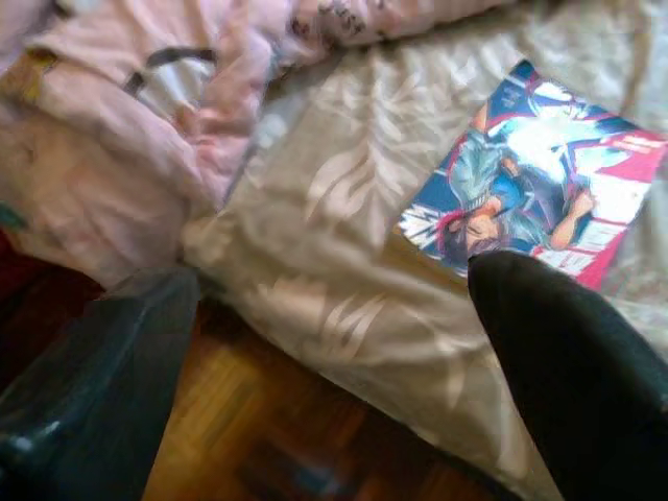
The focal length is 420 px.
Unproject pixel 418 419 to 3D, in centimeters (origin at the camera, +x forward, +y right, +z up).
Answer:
(31.6, 6.5, -13.1)

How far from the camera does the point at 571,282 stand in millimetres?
76

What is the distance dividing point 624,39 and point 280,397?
2.317 ft

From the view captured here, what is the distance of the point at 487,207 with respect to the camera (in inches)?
11.55

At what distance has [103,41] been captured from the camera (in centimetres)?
28.7

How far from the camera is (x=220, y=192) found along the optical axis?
326 millimetres

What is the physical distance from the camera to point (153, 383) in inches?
2.92

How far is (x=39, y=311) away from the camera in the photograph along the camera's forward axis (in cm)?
78.3

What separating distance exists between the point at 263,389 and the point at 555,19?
2.284 feet

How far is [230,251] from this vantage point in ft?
1.105

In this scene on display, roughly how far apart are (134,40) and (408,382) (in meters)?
0.308

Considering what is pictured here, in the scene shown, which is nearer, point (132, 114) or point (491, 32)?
point (132, 114)

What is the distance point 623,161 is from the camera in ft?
1.014

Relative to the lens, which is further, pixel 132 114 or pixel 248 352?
pixel 248 352

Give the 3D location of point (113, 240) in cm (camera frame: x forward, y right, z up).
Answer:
(34.1, -17.8, 0.4)

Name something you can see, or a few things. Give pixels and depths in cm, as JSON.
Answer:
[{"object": "booklet", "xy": [543, 177], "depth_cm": 30.2}]

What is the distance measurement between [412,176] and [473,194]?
45 mm
